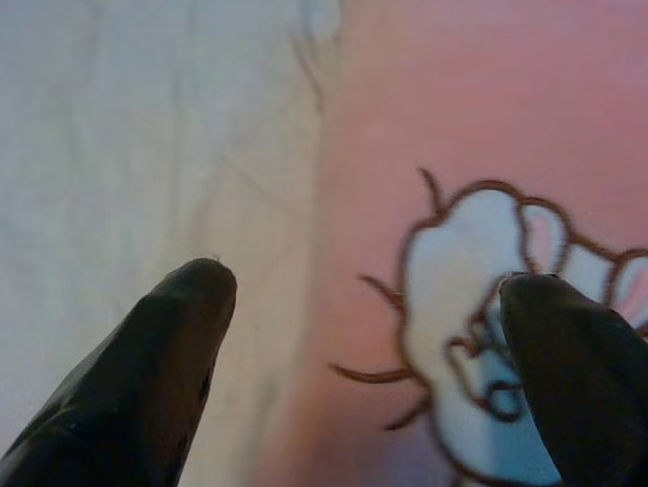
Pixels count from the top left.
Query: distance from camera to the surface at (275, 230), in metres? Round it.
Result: 0.27
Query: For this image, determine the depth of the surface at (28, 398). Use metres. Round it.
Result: 0.22
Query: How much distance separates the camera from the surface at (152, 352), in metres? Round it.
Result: 0.07
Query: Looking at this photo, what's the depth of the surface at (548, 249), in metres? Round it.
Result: 0.12
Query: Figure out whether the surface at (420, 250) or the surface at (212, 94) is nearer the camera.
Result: surface at (420, 250)
